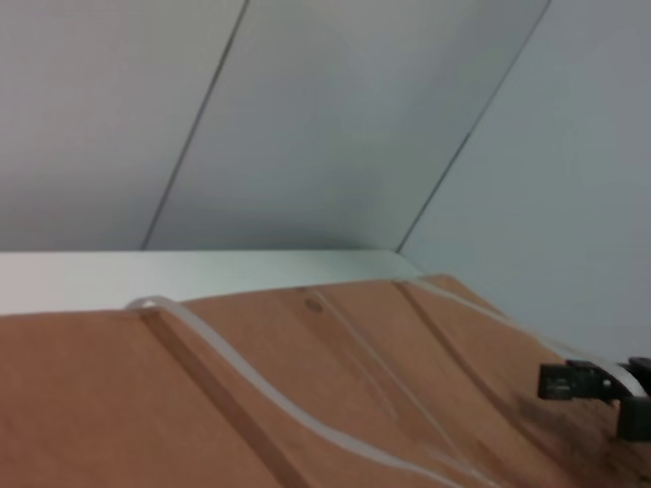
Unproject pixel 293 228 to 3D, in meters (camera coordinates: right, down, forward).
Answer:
(-0.032, -0.024, 0.791)

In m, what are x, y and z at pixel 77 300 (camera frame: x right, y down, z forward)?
(-0.189, 0.042, 0.490)

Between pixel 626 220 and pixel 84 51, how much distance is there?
61.4cm

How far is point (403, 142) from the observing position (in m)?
0.809

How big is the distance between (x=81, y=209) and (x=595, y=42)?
627 mm

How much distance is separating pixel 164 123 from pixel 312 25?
0.584 ft

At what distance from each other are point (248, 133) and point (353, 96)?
0.134 metres

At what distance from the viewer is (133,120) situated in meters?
0.580

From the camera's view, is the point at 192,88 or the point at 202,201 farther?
the point at 202,201

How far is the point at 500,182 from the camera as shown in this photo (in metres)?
0.841

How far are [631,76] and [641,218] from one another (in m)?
0.168

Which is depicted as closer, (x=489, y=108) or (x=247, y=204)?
(x=247, y=204)

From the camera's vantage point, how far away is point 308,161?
734 millimetres

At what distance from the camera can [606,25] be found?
755 mm

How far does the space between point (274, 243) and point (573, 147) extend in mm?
393

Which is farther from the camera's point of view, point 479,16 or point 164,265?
point 479,16

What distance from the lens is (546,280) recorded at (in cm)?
80.0

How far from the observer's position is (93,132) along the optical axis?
0.565 metres

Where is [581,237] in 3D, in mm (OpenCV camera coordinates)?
(325, -12, 773)

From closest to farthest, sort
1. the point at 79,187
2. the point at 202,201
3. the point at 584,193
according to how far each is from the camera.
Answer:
the point at 79,187 → the point at 202,201 → the point at 584,193

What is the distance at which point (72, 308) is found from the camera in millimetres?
478

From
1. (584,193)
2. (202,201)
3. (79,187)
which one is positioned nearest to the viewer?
(79,187)

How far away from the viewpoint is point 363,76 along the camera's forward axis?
70.2cm
